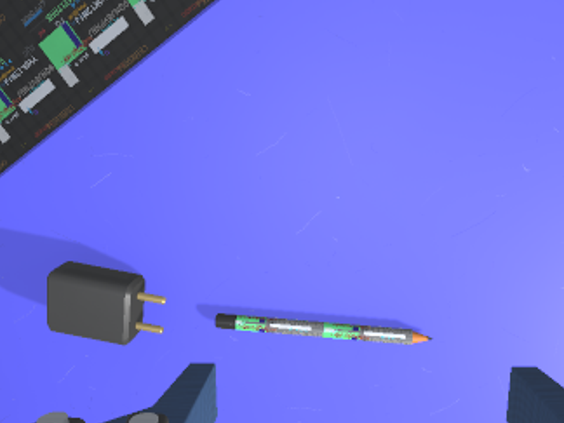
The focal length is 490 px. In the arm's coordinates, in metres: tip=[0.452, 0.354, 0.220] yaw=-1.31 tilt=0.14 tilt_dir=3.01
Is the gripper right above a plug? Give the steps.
Plug: pixel (98, 303)
Spot straight below the gripper: (352, 219)
Offset right in the image ≈ -0.137 m
Offset up in the image ≈ -0.044 m
Image right, in the arm's axes = (cos(yaw), sin(yaw)) = (cos(-1.31), sin(-1.31)) = (0.258, -0.966)
Image up, in the arm's axes = (-sin(yaw), cos(yaw)) = (0.966, 0.258)
Move = offset right * image right + offset up * image up = -0.137 * (0.258, -0.966) + (-0.044) * (0.966, 0.258) = (-0.078, 0.121) m
Target = tip + move = (0.452, 0.354) + (-0.078, 0.121) = (0.374, 0.475) m
Distance to move = sqrt((-0.078)^2 + 0.121^2) = 0.144 m
Lined up (within 0.02 m)? 0.144 >= 0.02, so no
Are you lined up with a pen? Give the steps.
Pen: pixel (319, 329)
Spot straight below the gripper: (352, 219)
Offset right in the image ≈ -0.017 m
Offset up in the image ≈ -0.063 m
Image right, in the arm's axes = (cos(yaw), sin(yaw)) = (cos(-1.31), sin(-1.31)) = (0.258, -0.966)
Image up, in the arm's axes = (-sin(yaw), cos(yaw)) = (0.966, 0.258)
Move = offset right * image right + offset up * image up = -0.017 * (0.258, -0.966) + (-0.063) * (0.966, 0.258) = (-0.065, 0.000) m
Target = tip + move = (0.452, 0.354) + (-0.065, 0.000) = (0.387, 0.354) m
Distance to move = sqrt((-0.065)^2 + 0.000^2) = 0.065 m
Lined up (within 0.02 m)? 0.065 >= 0.02, so no
